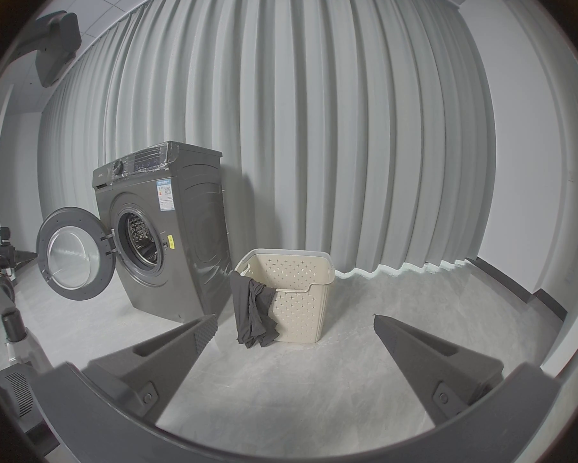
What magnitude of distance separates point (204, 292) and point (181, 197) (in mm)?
433

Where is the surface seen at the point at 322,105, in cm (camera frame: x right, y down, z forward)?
(19.5, -74.0, 82.5)

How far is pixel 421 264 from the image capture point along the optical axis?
1137 millimetres

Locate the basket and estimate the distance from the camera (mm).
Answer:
(292, 292), 581 mm

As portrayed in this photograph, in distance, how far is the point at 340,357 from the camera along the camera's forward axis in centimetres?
59.2

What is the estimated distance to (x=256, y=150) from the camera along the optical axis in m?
0.941

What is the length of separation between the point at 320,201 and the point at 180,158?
78.6 centimetres

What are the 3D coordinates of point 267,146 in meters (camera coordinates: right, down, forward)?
(-0.135, -0.531, 0.975)

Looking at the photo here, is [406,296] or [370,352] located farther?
[406,296]

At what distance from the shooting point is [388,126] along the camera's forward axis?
828 mm

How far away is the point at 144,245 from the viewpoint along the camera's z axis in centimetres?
83.8

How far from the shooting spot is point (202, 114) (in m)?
0.891

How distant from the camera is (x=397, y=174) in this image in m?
0.960

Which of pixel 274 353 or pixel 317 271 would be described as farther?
pixel 317 271

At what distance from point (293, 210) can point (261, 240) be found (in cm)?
30.4

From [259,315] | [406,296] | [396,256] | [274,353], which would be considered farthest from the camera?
[396,256]

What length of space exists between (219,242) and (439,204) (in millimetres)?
1488

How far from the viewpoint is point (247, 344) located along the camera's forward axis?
25.07 inches
